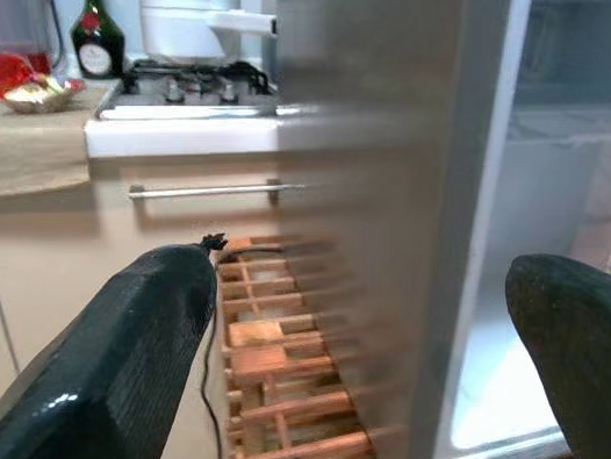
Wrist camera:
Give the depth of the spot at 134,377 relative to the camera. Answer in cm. roughly 6.6 cm
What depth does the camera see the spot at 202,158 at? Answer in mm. roughly 640 mm
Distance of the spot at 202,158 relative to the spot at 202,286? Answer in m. roughly 0.569 m
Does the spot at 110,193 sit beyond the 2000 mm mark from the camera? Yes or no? no
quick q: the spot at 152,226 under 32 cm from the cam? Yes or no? no
